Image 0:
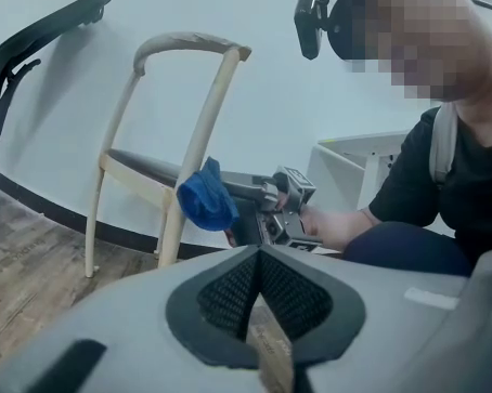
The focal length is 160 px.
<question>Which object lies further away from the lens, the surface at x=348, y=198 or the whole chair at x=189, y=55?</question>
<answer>the surface at x=348, y=198</answer>
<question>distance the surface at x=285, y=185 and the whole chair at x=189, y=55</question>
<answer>around 79.1 centimetres</answer>
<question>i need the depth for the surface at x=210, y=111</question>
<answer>around 23.2 centimetres</answer>
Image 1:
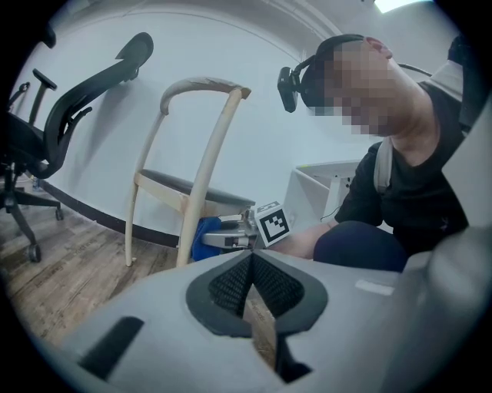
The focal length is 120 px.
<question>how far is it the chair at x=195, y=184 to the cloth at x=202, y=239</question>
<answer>around 11.3 centimetres</answer>
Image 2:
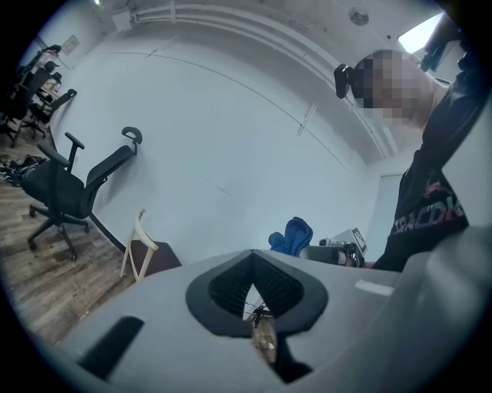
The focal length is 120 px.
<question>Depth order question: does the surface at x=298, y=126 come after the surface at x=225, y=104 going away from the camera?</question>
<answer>yes</answer>
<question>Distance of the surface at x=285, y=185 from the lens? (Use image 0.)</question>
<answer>around 26.3 centimetres</answer>
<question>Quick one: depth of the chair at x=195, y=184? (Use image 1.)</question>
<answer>around 21.4 centimetres</answer>
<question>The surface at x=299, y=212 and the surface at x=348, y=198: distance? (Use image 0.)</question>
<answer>around 101.5 centimetres</answer>
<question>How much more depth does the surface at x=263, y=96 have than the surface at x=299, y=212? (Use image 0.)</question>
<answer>around 47.7 centimetres</answer>
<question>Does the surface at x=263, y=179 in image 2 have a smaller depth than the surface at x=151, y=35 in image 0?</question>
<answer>no</answer>
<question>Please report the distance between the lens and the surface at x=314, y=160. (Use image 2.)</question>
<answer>around 116.1 centimetres</answer>
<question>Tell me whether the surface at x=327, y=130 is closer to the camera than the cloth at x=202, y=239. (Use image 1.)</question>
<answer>no</answer>
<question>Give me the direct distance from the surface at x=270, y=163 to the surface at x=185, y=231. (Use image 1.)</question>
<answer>around 73.7 centimetres</answer>
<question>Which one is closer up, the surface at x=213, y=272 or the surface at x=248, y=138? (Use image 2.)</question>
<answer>the surface at x=213, y=272</answer>
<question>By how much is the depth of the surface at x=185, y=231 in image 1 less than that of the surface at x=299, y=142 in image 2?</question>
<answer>91.1 centimetres</answer>
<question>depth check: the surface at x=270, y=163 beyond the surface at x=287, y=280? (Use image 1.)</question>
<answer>yes</answer>
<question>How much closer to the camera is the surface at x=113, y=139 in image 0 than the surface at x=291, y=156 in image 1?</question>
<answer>50.6 centimetres</answer>
